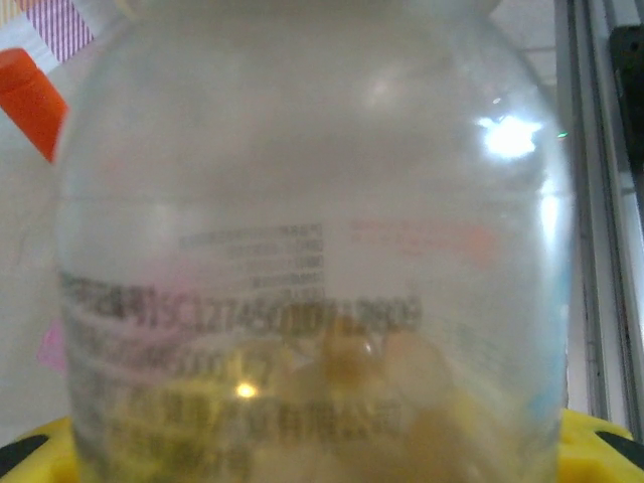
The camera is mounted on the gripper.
closer to camera: pixel (626, 101) or pixel (599, 288)?
Answer: Pixel (599, 288), it seems.
Is pixel (626, 187) or is pixel (505, 23) the farther one from the camera?
Answer: Farther: pixel (505, 23)
Given 40 inches, is pixel (538, 23) nearer the camera than that?
Answer: Yes.
Report the point-to-point distance between pixel (599, 288) and pixel (614, 384).
Answer: Roughly 2.5 inches.
Based on this photo, what's the distance between pixel (505, 23) and pixel (626, 101)?
Answer: Straight line: 7.6 inches.
